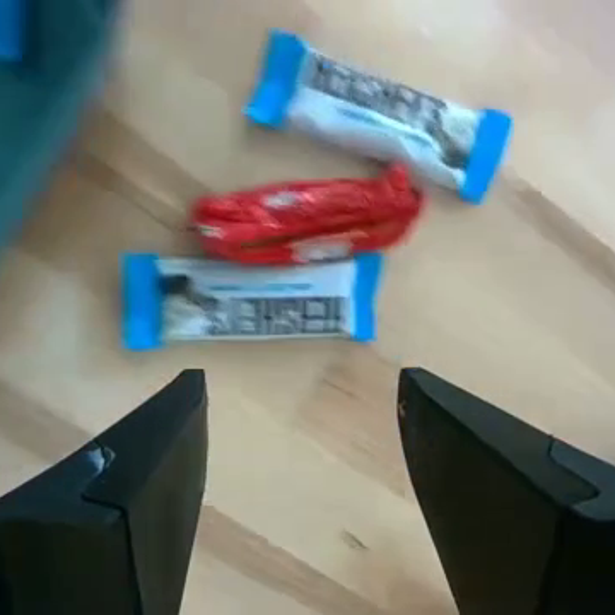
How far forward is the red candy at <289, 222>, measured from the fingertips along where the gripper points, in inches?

3.6 inches.

